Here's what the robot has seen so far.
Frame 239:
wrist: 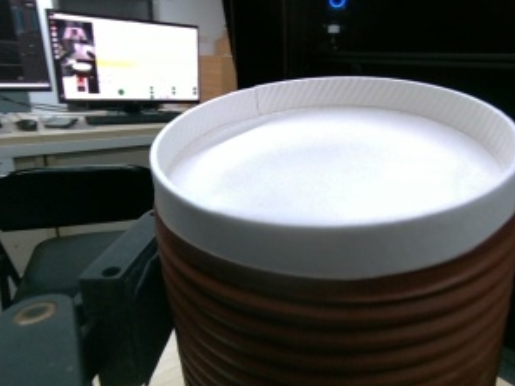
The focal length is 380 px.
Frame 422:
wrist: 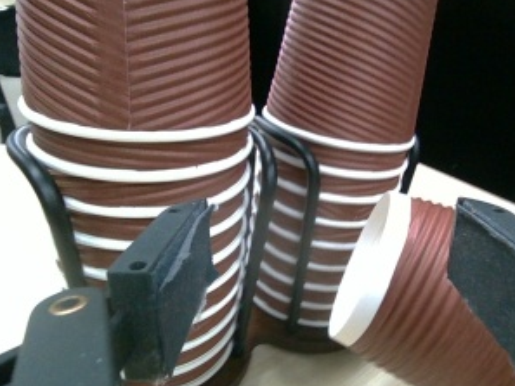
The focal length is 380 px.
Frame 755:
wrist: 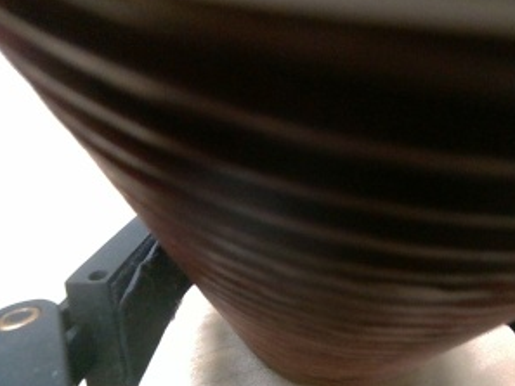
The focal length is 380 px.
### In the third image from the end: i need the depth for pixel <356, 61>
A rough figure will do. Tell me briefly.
I'd say 4 feet.

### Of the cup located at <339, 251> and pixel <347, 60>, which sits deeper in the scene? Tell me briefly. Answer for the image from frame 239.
pixel <347, 60>

